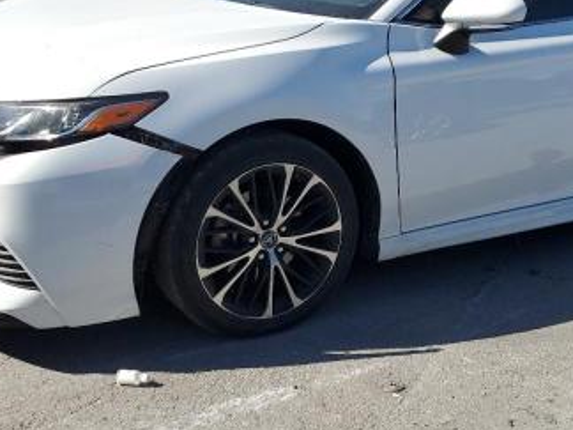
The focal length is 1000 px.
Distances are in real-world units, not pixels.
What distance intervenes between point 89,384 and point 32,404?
210 millimetres

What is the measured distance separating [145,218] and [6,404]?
2.45 ft

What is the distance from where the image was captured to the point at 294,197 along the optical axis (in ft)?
12.1

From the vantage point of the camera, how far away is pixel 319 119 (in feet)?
11.9

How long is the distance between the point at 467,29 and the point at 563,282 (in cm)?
126

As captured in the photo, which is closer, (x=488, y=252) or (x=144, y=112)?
(x=144, y=112)

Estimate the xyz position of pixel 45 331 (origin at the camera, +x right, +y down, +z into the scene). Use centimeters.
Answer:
(-91, 44, 388)

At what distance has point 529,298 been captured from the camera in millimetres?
4181

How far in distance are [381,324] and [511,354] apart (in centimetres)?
54

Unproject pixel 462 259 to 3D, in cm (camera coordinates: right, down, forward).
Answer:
(83, 21, 464)

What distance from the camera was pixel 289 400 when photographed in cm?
335

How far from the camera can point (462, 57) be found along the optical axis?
12.7 feet

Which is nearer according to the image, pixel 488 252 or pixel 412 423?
pixel 412 423

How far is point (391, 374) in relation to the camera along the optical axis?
353 cm

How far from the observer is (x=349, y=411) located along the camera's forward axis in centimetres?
328

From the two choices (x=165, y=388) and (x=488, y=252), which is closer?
(x=165, y=388)

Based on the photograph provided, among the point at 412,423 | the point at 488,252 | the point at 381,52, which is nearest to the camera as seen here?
the point at 412,423

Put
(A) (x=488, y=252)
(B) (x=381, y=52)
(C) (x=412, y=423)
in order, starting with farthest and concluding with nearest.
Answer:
(A) (x=488, y=252) → (B) (x=381, y=52) → (C) (x=412, y=423)

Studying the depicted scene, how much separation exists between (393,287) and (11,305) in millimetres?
1665

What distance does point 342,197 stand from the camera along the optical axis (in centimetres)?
377

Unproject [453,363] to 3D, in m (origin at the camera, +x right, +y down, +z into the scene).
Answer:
(0.61, 0.54, 3.60)

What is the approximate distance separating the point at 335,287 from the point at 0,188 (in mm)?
1338

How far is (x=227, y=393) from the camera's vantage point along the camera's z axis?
11.2ft
